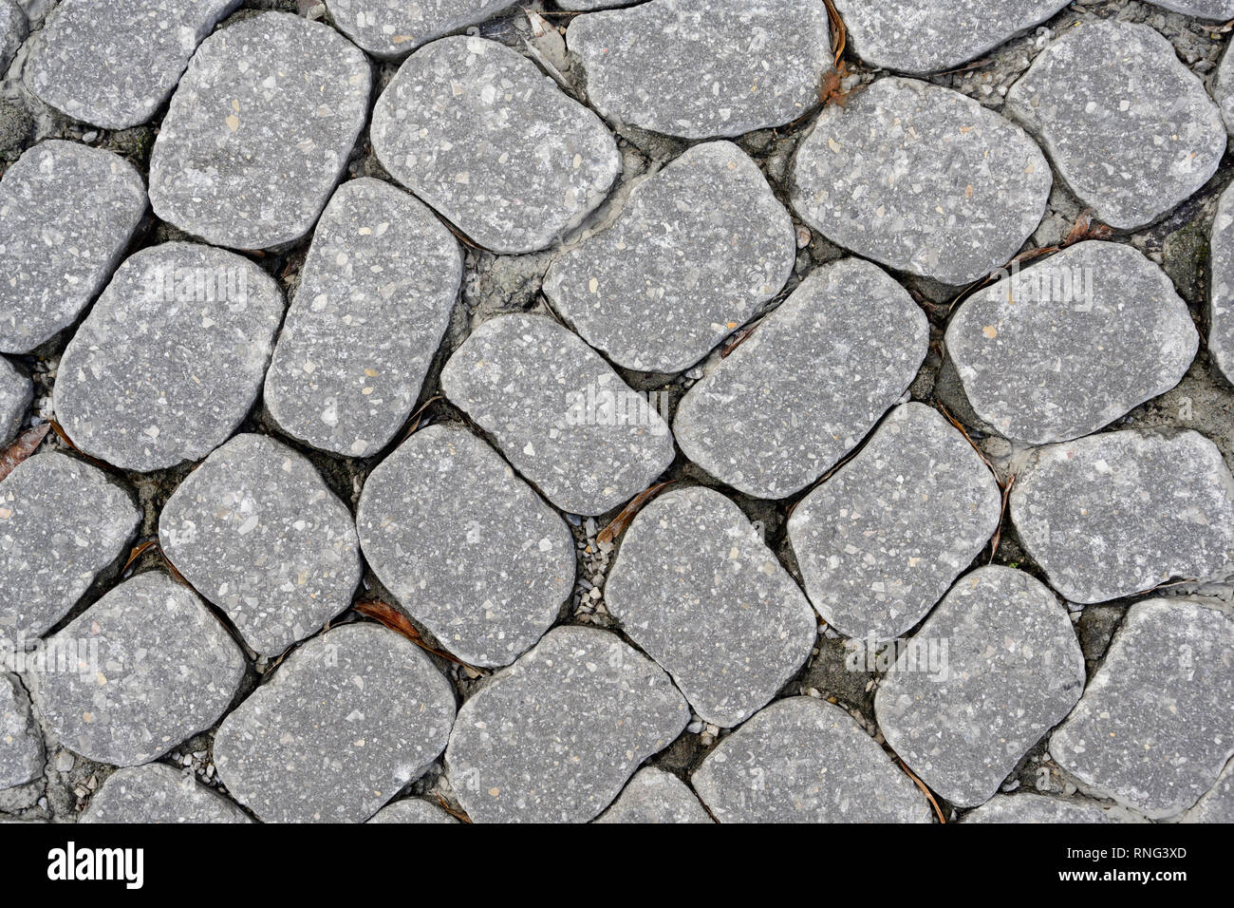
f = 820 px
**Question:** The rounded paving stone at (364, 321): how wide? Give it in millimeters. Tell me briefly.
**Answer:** The width across the rounded paving stone at (364, 321) works out to 92 mm.

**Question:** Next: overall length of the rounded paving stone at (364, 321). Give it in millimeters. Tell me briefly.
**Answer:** The longest visible dimension of the rounded paving stone at (364, 321) is 165 mm.

